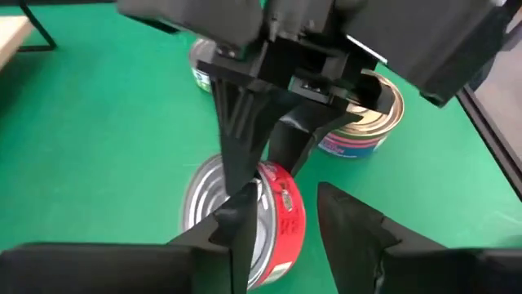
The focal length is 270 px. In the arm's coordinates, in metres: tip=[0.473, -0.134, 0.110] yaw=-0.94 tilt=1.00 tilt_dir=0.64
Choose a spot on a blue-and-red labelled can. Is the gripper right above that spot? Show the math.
Blue-and-red labelled can: at (352, 141)
Where the gripper would land: (284, 224)
Offset right in the picture ≈ 0.064 m
Offset up in the picture ≈ 0.088 m
Picture right, in the arm's axes = (cos(yaw), sin(yaw)) = (cos(-0.94), sin(-0.94)) = (0.590, -0.808)
Picture up, in the arm's axes = (-sin(yaw), cos(yaw)) = (0.808, 0.590)
Move = offset right * picture right + offset up * picture up = 0.064 * (0.590, -0.808) + 0.088 * (0.808, 0.590) = (0.109, 0.000) m
New position = tip + move = (0.473, -0.134) + (0.109, 0.000) = (0.582, -0.134) m
Length of the move = sqrt(0.109^2 + 0.000^2) = 0.109 m
Lined up (within 0.02 m)? 0.109 >= 0.02, so no
